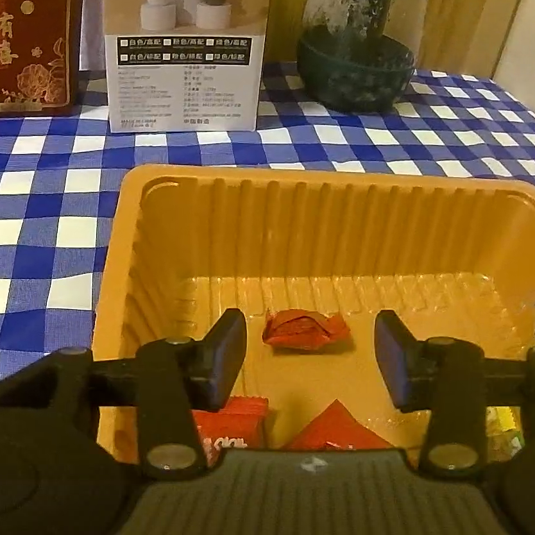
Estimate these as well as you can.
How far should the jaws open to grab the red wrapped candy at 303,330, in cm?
2.3 cm
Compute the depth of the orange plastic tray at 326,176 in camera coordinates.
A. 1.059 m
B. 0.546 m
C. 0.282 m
C.
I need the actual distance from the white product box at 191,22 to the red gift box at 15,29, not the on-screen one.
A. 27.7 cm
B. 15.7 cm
B.
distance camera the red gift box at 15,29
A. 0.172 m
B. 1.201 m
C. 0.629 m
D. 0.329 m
D.
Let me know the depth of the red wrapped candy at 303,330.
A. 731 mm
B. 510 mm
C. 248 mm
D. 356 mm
C.
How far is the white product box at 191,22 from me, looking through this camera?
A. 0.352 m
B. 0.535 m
A.
